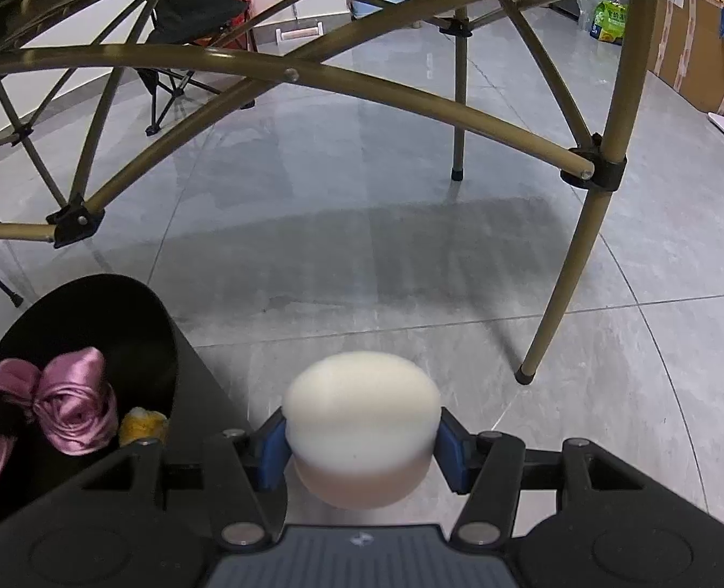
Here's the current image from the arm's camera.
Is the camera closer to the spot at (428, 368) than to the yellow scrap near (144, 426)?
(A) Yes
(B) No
B
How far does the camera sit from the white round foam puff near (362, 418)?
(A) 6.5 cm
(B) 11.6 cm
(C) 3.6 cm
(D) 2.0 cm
B
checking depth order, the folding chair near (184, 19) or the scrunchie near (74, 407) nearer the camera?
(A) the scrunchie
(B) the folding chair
A
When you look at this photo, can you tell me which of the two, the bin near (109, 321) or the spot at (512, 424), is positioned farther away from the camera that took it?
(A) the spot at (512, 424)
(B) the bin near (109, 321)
A
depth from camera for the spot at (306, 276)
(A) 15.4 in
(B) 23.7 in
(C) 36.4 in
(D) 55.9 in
B
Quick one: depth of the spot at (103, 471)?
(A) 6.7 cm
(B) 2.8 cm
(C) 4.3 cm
A
